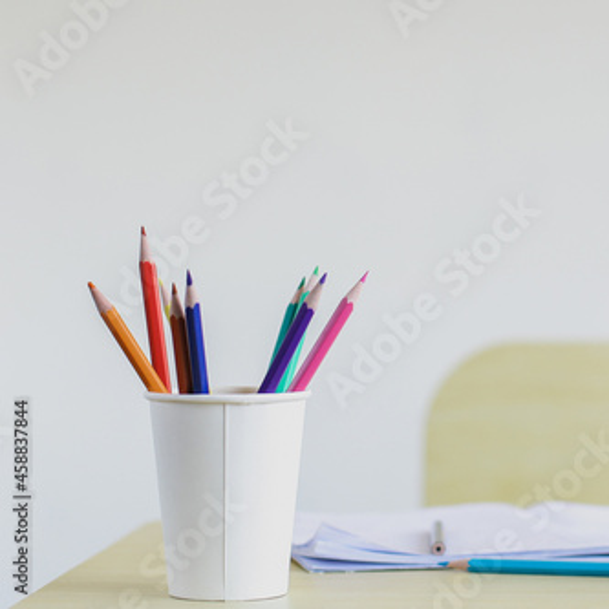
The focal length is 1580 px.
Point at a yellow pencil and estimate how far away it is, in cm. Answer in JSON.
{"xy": [127, 342], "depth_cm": 74.2}
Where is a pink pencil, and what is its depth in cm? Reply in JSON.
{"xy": [326, 339], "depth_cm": 76.3}
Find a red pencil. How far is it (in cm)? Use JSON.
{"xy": [154, 311], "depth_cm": 75.0}
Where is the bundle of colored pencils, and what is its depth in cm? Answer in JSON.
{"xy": [196, 346], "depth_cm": 75.1}
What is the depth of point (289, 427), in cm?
76.4
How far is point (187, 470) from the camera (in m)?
0.748
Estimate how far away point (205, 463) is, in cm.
74.6
